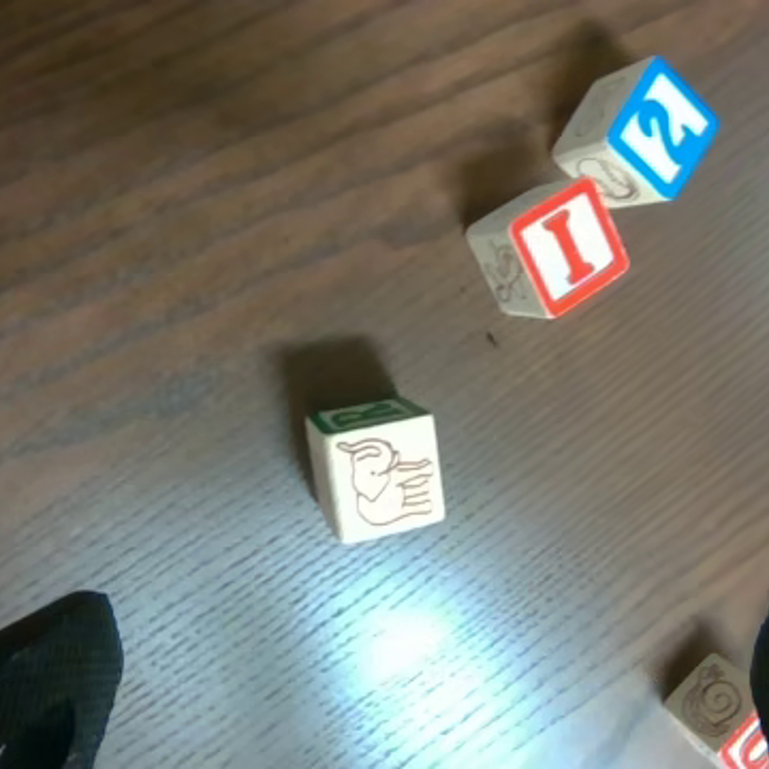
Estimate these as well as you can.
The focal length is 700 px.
shift to point the fingers at the cube at (641,129)	Right: 2.4 inches, up: 2.0 inches
jaw tip to the block at (374,449) distance	3.4 inches
the cube at (641,129) depth value	7.6 inches
